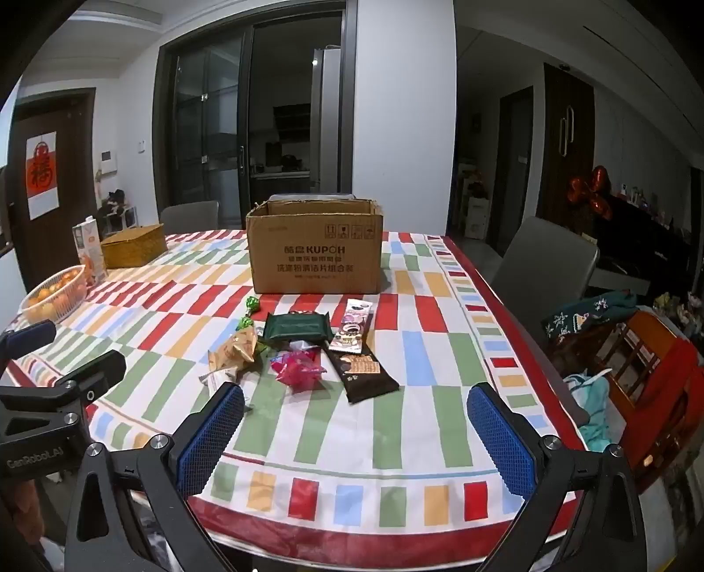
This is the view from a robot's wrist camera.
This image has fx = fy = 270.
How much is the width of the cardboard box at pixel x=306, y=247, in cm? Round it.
Approximately 23 centimetres
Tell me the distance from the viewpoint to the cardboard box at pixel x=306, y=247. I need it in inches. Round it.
Approximately 18 inches
